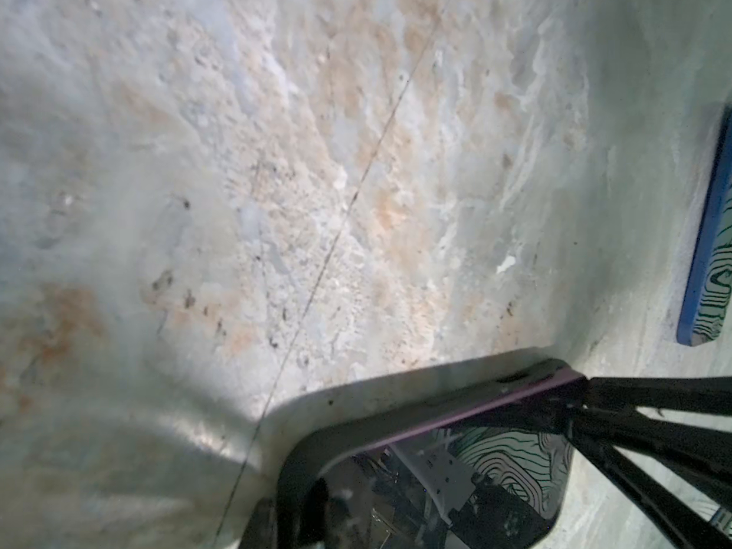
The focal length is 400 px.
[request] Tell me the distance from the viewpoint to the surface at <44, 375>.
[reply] Approx. 5.9cm
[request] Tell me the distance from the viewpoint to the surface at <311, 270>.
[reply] Approx. 9.5cm
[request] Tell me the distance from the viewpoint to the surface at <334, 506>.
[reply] Approx. 8.7cm
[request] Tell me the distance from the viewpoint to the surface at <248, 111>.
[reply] Approx. 7.9cm
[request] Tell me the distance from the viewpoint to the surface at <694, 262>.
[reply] Approx. 29.6cm
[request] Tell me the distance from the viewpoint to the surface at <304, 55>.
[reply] Approx. 8.6cm
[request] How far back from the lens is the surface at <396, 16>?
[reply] Approx. 10.2cm
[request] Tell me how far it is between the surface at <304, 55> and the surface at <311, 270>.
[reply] Approx. 4.4cm
